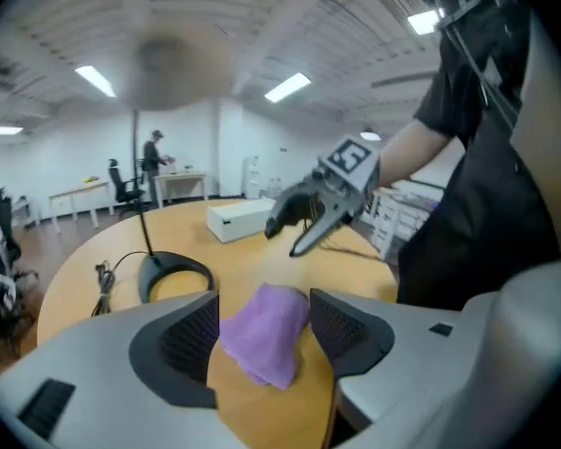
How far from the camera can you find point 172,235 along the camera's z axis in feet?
1.40

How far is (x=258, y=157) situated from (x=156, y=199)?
2371 mm

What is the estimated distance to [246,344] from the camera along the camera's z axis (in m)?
0.17

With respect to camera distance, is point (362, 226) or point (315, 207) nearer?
point (315, 207)

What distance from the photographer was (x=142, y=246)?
0.36 meters

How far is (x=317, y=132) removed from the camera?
4112 mm

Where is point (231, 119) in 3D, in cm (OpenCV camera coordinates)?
(-107.4, -236.4, 282.7)

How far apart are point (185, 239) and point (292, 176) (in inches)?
166.15

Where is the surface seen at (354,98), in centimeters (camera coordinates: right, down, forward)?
(199.4, -320.5, 295.7)

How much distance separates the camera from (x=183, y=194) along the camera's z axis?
3.09 metres

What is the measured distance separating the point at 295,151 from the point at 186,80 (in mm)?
3296

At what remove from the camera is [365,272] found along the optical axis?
12.52 inches

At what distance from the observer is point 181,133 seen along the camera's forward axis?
2498 millimetres

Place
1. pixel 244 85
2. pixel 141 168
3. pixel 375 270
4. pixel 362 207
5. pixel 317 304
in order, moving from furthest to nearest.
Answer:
pixel 244 85 > pixel 141 168 > pixel 375 270 > pixel 362 207 > pixel 317 304

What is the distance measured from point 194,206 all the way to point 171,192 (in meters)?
3.09

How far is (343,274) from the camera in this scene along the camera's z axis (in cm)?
31.4

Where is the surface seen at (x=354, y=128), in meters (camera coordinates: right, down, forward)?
(2.735, -3.381, 4.584)

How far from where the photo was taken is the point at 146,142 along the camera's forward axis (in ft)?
5.91

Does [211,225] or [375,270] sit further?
[211,225]

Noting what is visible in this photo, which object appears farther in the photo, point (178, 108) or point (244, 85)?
point (244, 85)

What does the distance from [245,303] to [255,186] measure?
11.566 ft

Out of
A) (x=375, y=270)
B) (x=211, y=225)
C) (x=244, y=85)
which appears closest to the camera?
(x=375, y=270)

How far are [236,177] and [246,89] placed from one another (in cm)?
219.5
